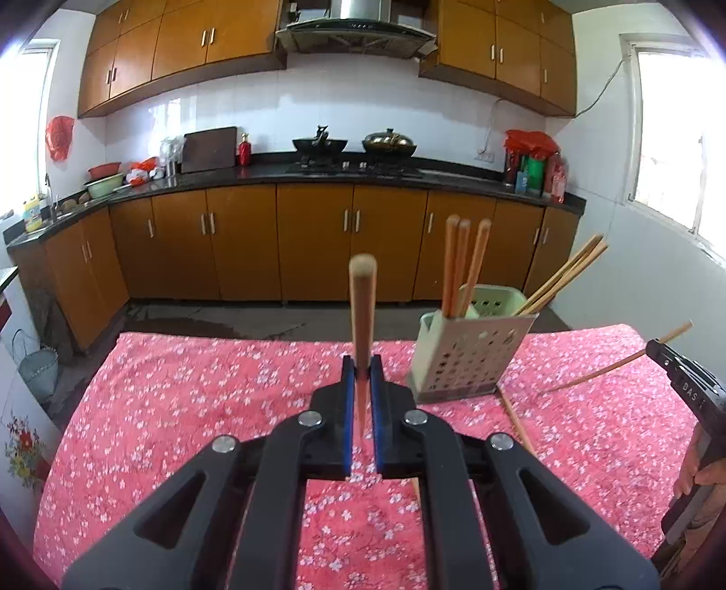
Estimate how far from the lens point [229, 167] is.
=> approx. 5.2ft
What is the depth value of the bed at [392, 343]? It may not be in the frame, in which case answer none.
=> none
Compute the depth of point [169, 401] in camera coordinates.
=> approx. 1.0ft
